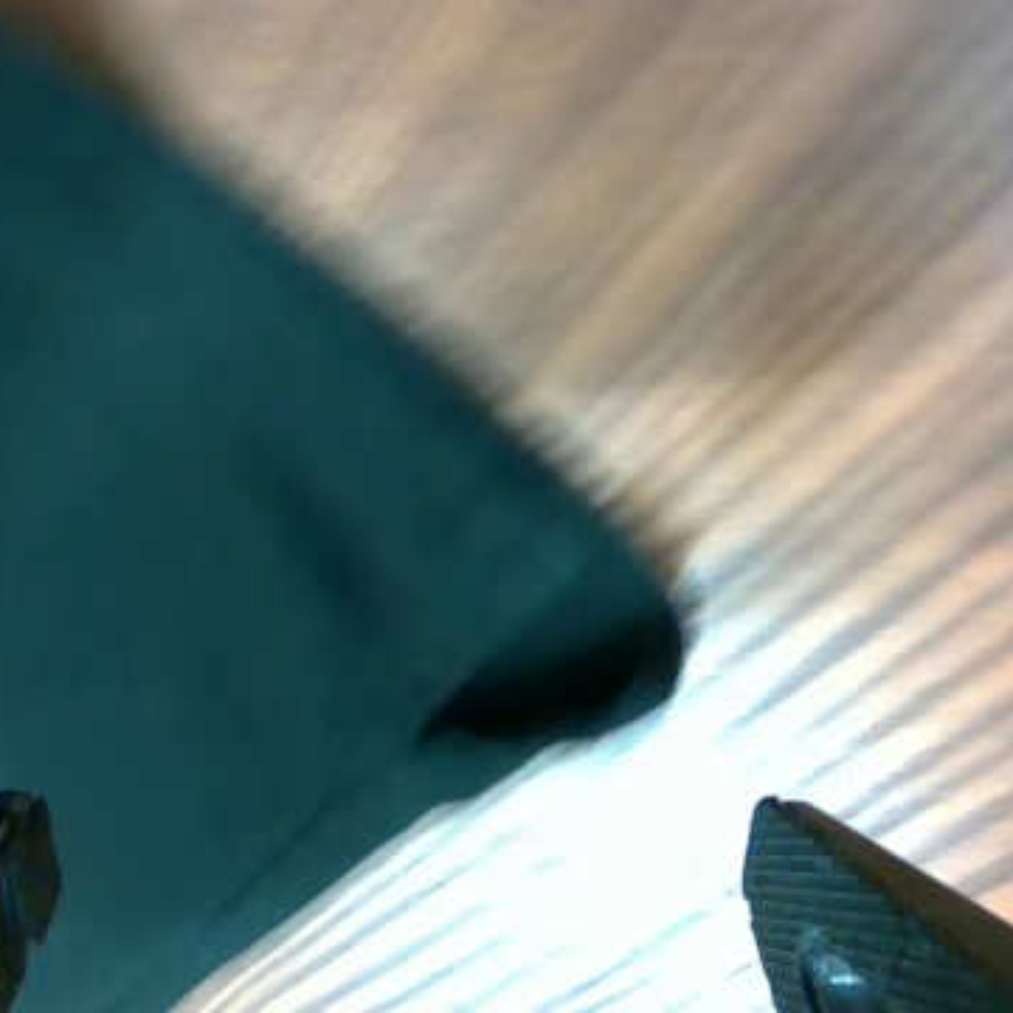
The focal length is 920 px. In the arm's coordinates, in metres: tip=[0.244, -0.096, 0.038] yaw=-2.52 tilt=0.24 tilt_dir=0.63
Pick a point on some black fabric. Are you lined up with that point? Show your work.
Black fabric: at (9, 505)
Spot straight below the gripper: (478, 600)
Offset right in the image ≈ -0.080 m
Offset up in the image ≈ 0.007 m
Image right, in the arm's axes = (cos(yaw), sin(yaw)) = (cos(-2.52), sin(-2.52)) = (-0.813, -0.582)
Image up, in the arm's axes = (-sin(yaw), cos(yaw)) = (0.582, -0.813)
Move = offset right * image right + offset up * image up = -0.080 * (-0.813, -0.582) + 0.007 * (0.582, -0.813) = (0.069, 0.041) m
Target = tip + move = (0.244, -0.096) + (0.069, 0.041) = (0.313, -0.055) m
Distance to move = sqrt(0.069^2 + 0.041^2) = 0.080 m
Lined up (within 0.02 m)? 0.080 >= 0.02, so no
